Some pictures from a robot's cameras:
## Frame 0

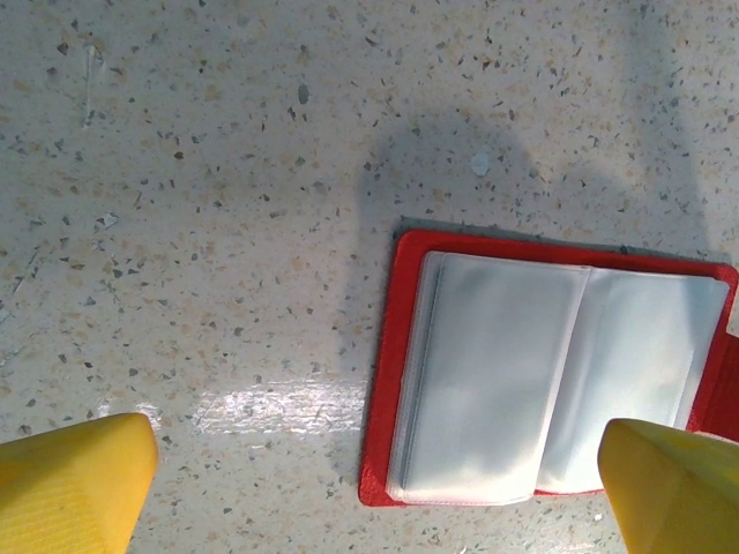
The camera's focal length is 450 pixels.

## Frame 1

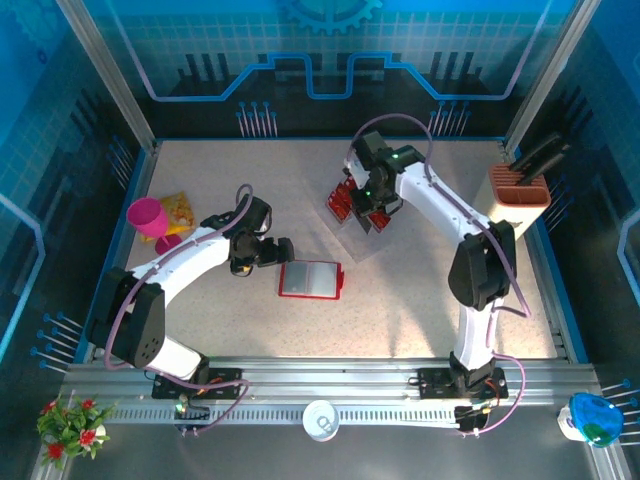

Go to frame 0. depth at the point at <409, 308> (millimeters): 158
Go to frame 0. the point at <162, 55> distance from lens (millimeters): 125
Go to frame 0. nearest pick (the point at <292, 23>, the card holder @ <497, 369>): point at <292, 23>
